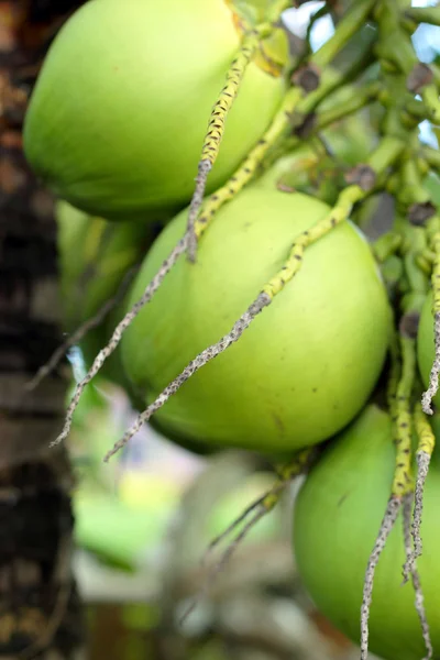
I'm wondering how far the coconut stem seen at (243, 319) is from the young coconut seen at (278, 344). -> 0.069 metres
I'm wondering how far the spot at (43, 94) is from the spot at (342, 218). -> 0.224 metres
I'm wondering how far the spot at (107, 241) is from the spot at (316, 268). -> 0.277 metres
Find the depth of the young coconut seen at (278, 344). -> 0.846 metres
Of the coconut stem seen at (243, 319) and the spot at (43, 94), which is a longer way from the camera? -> the spot at (43, 94)
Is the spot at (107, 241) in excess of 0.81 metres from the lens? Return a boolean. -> true
